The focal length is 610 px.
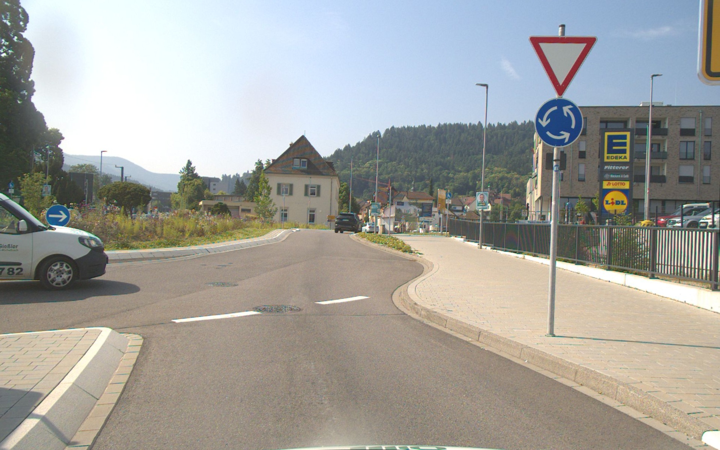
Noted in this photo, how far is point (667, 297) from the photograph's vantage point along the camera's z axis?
441 inches

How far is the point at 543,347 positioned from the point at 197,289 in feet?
23.3

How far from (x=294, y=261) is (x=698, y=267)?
10.8m

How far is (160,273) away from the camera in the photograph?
14.1 m

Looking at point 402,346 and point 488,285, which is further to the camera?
point 488,285

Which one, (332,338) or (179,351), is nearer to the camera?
(179,351)

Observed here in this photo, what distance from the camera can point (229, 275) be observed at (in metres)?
14.3

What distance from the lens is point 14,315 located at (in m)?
8.63

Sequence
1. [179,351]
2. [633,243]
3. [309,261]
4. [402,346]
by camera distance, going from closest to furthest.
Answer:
[179,351], [402,346], [633,243], [309,261]

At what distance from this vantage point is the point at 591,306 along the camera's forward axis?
9.98 m

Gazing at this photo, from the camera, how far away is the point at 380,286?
13.4m

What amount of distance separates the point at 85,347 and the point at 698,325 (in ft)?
25.5

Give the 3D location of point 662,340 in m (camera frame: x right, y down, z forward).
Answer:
(3.51, 1.35, 7.16)

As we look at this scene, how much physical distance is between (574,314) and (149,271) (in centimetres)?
959

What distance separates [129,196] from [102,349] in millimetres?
22925

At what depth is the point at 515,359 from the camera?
6.85 meters

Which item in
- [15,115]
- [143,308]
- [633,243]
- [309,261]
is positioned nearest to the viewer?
[143,308]

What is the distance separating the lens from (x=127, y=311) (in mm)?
9249

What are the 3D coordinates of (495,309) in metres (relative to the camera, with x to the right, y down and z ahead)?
(2.05, 1.33, 9.60)

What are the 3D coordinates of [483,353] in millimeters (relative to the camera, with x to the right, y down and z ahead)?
(1371, 1466, 7037)

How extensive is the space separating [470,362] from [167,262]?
11.5m

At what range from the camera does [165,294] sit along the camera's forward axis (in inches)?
434
